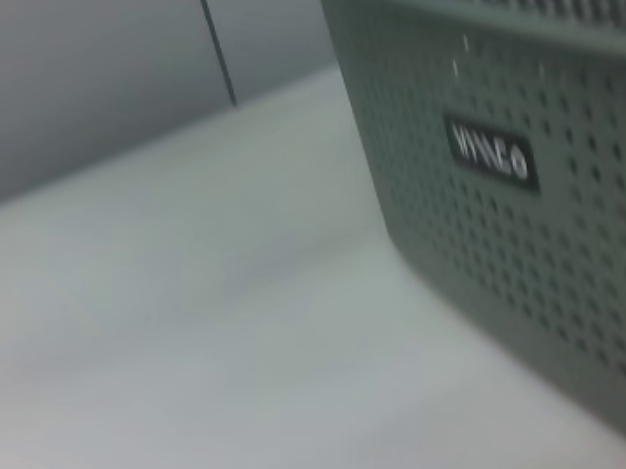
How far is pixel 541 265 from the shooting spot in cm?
38.0

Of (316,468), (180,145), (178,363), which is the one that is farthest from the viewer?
(180,145)

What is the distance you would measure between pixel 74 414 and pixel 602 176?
279mm

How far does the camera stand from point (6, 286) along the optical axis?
632 mm

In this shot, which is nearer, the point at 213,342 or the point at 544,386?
the point at 544,386

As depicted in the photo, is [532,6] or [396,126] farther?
[532,6]

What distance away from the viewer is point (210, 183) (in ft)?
2.245

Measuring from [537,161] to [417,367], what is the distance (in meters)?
0.136

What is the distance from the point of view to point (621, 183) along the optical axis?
1.057 feet

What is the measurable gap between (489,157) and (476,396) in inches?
4.10

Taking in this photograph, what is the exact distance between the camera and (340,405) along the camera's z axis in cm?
44.9

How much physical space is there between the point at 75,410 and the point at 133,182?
0.257 meters

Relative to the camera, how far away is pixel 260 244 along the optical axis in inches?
23.21

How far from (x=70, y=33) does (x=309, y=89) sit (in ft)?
0.685

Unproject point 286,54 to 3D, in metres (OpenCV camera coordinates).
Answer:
(-0.022, -0.154, 0.903)

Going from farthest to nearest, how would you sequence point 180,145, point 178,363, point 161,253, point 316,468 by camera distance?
point 180,145 > point 161,253 > point 178,363 > point 316,468

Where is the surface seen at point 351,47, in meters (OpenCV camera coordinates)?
(0.017, -0.083, 0.468)

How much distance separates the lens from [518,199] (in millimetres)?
375

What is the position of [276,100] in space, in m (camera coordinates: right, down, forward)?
(-0.027, -0.100, 0.785)

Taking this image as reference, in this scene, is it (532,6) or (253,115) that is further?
(253,115)

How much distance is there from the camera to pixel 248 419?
1.496ft

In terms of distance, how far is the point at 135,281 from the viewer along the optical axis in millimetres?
592

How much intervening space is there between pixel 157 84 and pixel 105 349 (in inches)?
15.44
